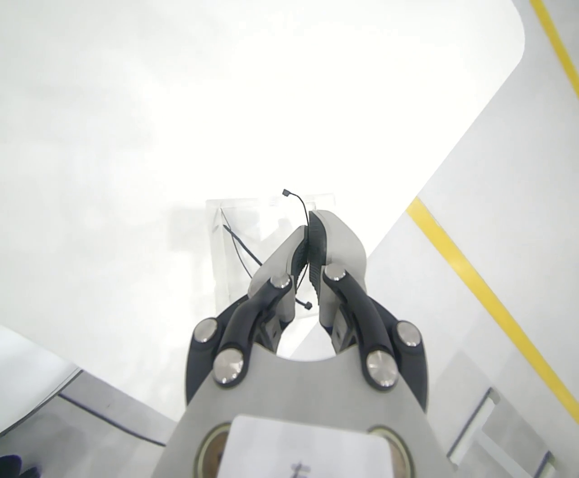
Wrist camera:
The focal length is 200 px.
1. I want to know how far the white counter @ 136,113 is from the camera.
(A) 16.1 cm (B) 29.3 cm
(A)
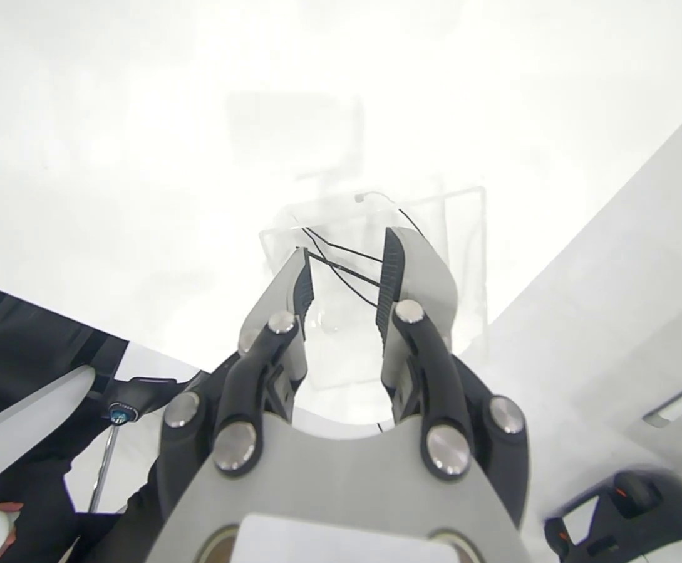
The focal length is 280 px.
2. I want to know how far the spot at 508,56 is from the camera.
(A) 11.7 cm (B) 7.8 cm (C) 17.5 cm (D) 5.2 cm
(A)
